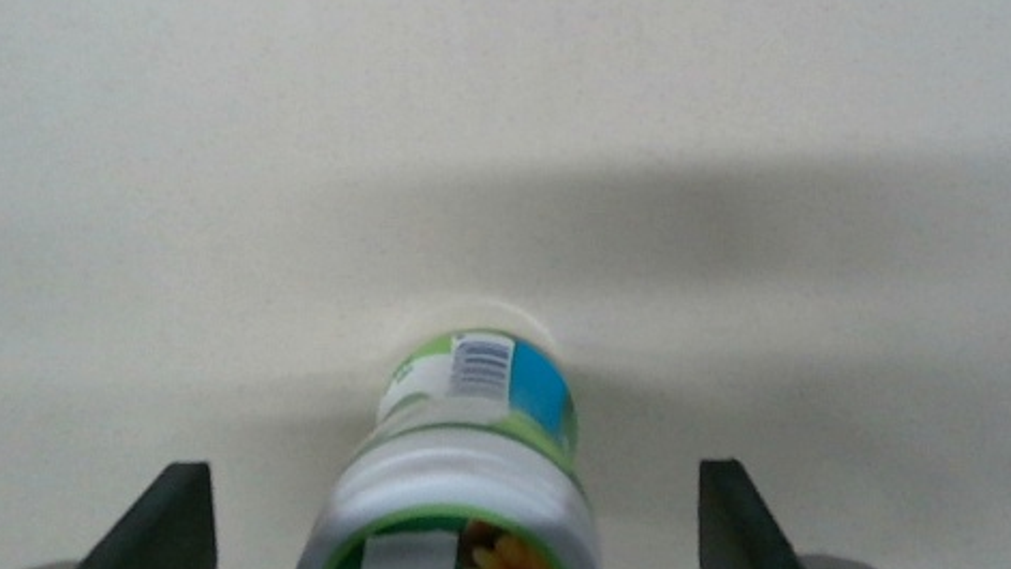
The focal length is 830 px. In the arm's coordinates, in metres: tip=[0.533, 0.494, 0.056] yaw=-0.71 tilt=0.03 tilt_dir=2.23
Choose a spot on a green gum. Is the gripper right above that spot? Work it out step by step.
Green gum: at (458, 527)
Going straight down, the gripper lands at: (460, 467)
Offset right in the image ~ 0.001 m
Offset up in the image ~ -0.002 m
Image right, in the arm's axes = (cos(yaw), sin(yaw)) = (cos(-0.71), sin(-0.71)) = (0.758, -0.652)
Image up, in the arm's axes = (-sin(yaw), cos(yaw)) = (0.652, 0.758)
Move = offset right * image right + offset up * image up = 0.001 * (0.758, -0.652) + (-0.002) * (0.652, 0.758) = (-0.001, -0.002) m
Target = tip + move = (0.533, 0.494) + (-0.001, -0.002) = (0.532, 0.492) m
Distance to move = sqrt((-0.001)**2 + (-0.002)**2) = 0.002 m
Lined up (within 0.02 m)? 0.002 < 0.02, so yes
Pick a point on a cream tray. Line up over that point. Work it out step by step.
Cream tray: at (780, 97)
Going straight down, the gripper lands at: (460, 467)
Offset right in the image ~ 0.076 m
Offset up in the image ~ 0.067 m
Image right, in the arm's axes = (cos(yaw), sin(yaw)) = (cos(-0.71), sin(-0.71)) = (0.758, -0.652)
Image up, in the arm's axes = (-sin(yaw), cos(yaw)) = (0.652, 0.758)
Move = offset right * image right + offset up * image up = 0.076 * (0.758, -0.652) + 0.067 * (0.652, 0.758) = (0.101, 0.001) m
Target = tip + move = (0.533, 0.494) + (0.101, 0.001) = (0.634, 0.495) m
Distance to move = sqrt(0.101**2 + 0.001**2) = 0.101 m
Lined up before moving (within 0.02 m)? 0.101 >= 0.02, so no
